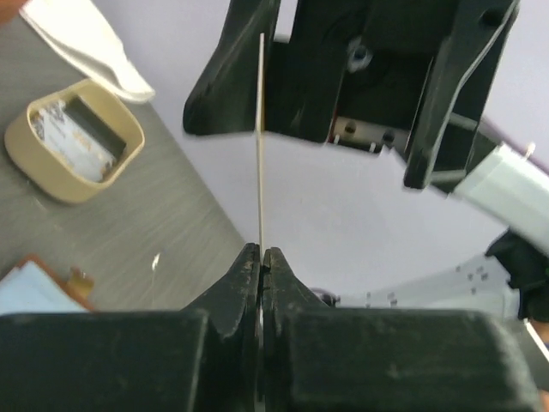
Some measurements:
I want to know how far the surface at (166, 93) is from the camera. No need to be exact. 70 cm
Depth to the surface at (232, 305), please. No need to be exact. 8 cm
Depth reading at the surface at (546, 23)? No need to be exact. 59 cm
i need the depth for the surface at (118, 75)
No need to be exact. 59 cm
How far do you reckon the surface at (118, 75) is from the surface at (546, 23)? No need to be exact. 69 cm
